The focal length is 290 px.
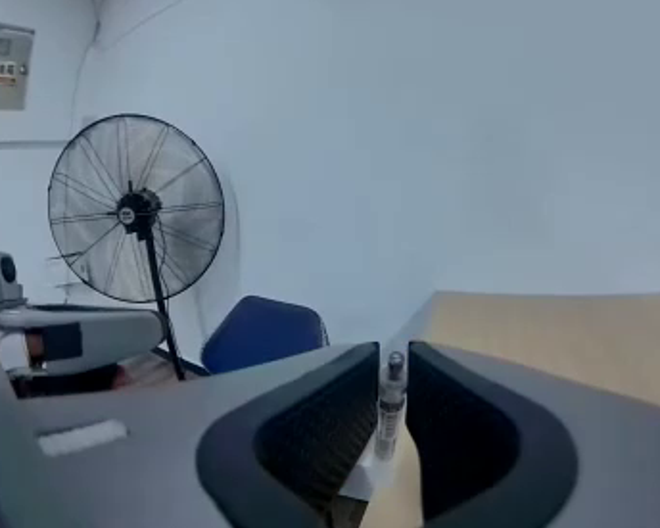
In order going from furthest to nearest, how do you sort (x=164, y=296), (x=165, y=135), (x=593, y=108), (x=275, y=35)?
(x=164, y=296), (x=165, y=135), (x=275, y=35), (x=593, y=108)

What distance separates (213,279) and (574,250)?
1.542 meters

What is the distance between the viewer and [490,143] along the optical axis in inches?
29.20

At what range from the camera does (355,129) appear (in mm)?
924

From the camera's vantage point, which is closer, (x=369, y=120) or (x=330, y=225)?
(x=369, y=120)

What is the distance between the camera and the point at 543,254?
771 mm

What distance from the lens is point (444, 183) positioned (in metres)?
0.848

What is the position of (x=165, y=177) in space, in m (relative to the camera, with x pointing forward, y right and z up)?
(1.136, -0.690, 0.327)

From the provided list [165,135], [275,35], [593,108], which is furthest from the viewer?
[165,135]

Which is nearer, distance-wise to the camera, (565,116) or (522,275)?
(565,116)

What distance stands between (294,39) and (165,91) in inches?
32.66

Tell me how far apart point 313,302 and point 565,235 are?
3.175 ft

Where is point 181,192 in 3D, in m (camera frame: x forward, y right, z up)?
(1.179, -0.633, 0.274)

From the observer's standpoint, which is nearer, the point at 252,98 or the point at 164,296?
the point at 252,98

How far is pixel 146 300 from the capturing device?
1.284 meters

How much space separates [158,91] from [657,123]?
7.227 feet

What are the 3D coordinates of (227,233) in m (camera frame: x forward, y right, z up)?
(1.334, -0.469, 0.129)

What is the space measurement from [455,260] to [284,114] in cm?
83.3

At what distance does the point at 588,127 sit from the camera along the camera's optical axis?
58.3 cm

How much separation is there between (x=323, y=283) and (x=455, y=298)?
20.21 inches

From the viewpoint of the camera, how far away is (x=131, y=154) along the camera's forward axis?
106.5 cm

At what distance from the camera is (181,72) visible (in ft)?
4.044

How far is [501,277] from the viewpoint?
0.858 meters
